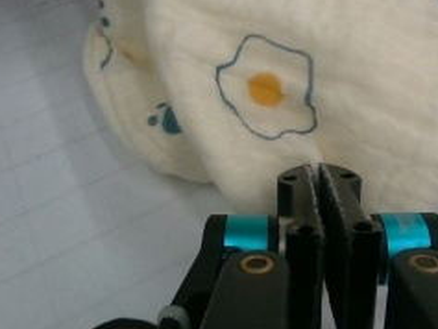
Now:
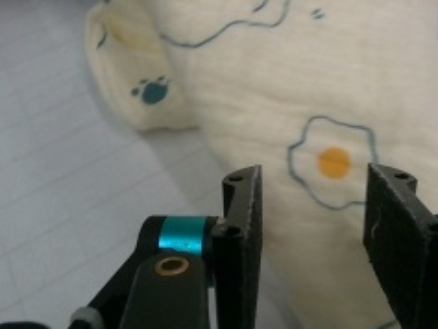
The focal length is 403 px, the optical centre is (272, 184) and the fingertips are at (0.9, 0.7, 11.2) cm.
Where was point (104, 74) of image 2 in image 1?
[112, 102]
